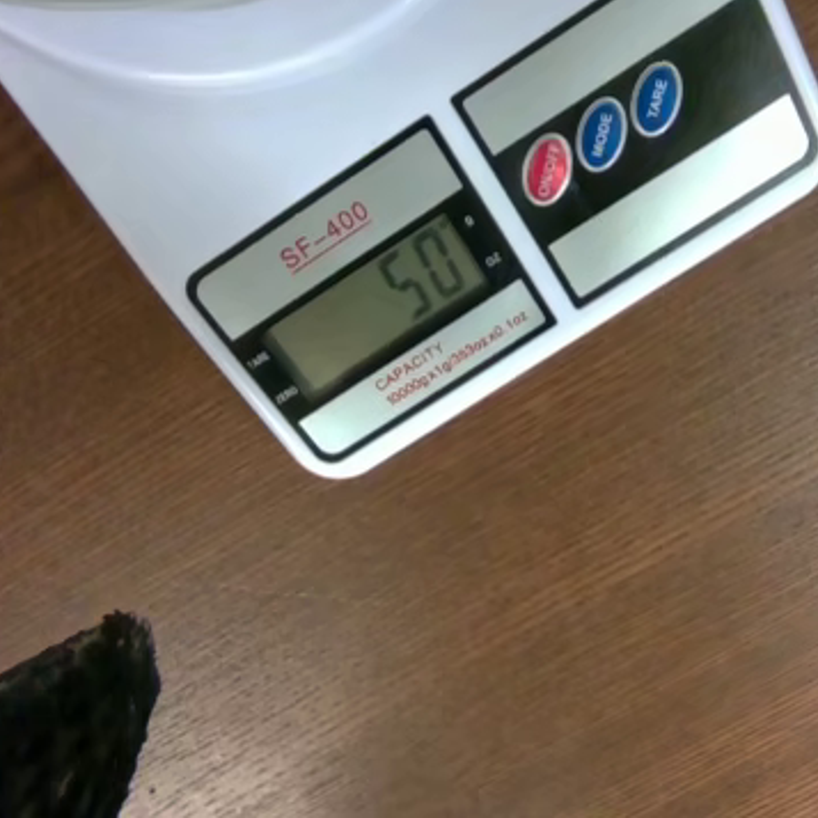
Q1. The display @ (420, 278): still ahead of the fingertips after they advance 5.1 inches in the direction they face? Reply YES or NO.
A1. NO

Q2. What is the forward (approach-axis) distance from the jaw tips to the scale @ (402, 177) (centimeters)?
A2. 10.1 centimeters

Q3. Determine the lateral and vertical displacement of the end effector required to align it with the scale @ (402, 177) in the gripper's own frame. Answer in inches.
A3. 1.0 inches left and 1.8 inches up

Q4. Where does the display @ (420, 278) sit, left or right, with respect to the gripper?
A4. Left

